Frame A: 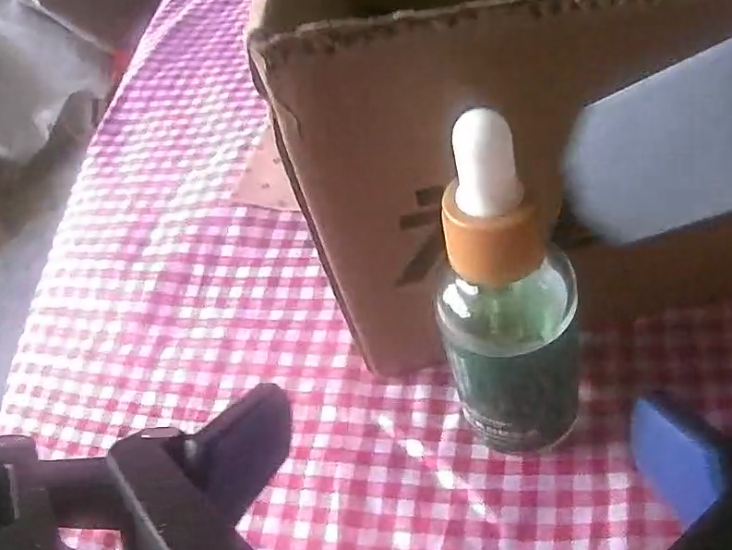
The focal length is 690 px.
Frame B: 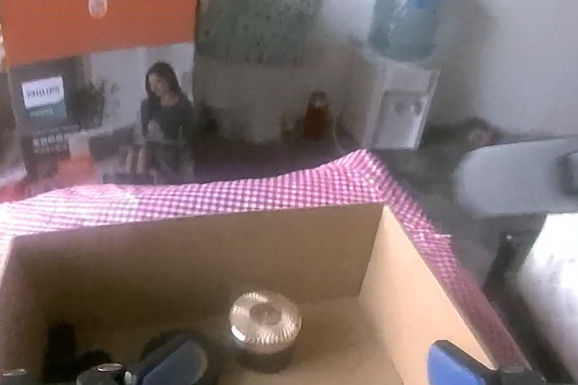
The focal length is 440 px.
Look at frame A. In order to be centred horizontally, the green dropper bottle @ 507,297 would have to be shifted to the left.
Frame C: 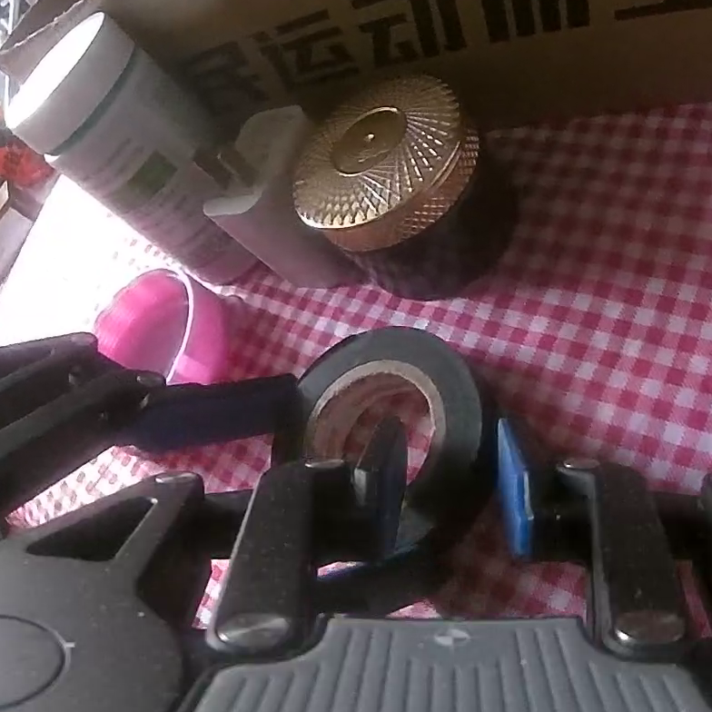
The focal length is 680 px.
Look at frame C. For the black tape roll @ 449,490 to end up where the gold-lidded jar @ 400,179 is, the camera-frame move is 13 millimeters to the left, 68 millimeters up and 35 millimeters forward.
